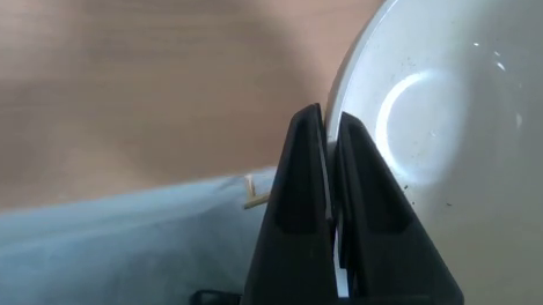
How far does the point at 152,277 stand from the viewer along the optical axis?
875 millimetres

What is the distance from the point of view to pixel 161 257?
35.13 inches

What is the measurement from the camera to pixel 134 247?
2.855 feet

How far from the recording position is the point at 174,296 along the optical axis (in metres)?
0.886

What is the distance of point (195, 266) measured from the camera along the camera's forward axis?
0.920 metres

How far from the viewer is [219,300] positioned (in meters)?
0.766

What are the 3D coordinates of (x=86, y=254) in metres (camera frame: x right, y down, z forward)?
(-0.388, 0.215, 0.822)

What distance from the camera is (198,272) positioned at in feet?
3.023

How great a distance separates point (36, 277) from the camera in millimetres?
779

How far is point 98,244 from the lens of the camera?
0.837 meters
